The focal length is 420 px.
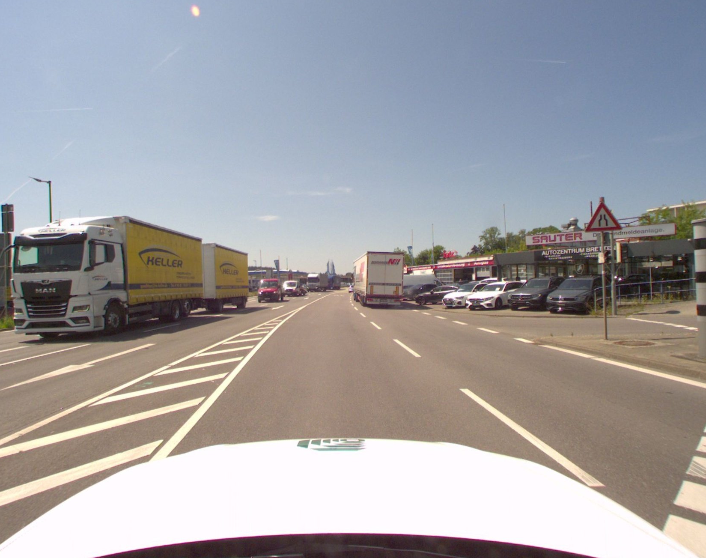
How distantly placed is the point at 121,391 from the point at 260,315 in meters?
16.5

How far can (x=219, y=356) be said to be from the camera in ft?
30.0

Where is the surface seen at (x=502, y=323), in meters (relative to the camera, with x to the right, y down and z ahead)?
(5.94, 1.77, 17.18)

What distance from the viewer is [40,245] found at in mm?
11920

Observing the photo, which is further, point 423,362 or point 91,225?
point 91,225

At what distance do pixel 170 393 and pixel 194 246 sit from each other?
15659 mm

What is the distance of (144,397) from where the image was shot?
5721 mm

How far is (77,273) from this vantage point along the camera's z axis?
11.9m

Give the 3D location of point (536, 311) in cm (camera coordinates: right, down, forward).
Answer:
(904, 161, 2147)

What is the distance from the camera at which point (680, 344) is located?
9.54 meters

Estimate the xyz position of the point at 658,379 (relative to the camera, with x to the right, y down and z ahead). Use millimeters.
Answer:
(4838, 1590, 6987)

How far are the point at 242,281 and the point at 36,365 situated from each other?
68.0ft

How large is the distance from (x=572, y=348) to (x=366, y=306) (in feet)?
69.5

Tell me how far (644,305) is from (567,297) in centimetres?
315

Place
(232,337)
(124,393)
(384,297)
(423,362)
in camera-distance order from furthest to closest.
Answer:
(384,297)
(232,337)
(423,362)
(124,393)

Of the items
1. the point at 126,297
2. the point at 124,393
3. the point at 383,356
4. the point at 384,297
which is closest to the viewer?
the point at 124,393

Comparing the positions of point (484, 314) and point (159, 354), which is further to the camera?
point (484, 314)

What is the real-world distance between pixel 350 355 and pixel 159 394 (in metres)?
4.43

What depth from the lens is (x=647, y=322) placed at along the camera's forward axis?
14.8m

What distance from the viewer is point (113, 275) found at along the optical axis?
13096mm

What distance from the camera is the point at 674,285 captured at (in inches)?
955

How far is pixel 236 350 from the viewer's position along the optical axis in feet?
32.7
